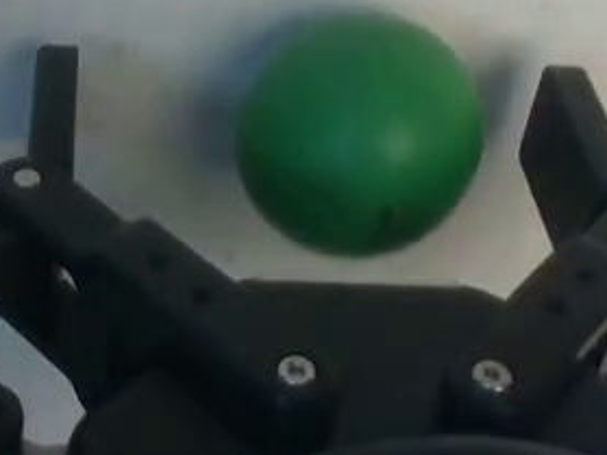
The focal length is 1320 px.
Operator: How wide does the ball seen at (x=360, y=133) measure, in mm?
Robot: 40 mm
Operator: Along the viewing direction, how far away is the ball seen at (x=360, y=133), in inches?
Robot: 8.5 in
